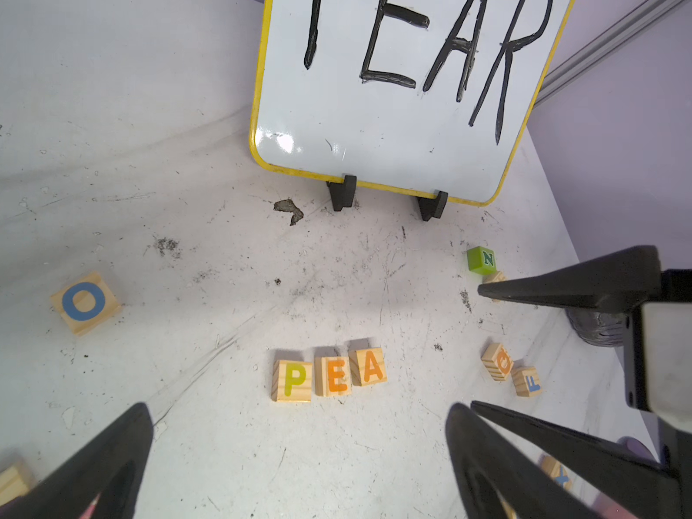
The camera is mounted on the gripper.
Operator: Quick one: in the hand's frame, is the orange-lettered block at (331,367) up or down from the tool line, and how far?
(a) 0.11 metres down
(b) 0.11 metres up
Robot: a
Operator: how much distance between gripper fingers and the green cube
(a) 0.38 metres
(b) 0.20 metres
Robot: a
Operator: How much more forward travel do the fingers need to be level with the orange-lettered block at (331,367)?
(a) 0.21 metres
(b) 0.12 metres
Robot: b
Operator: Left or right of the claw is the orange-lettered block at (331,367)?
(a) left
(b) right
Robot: b
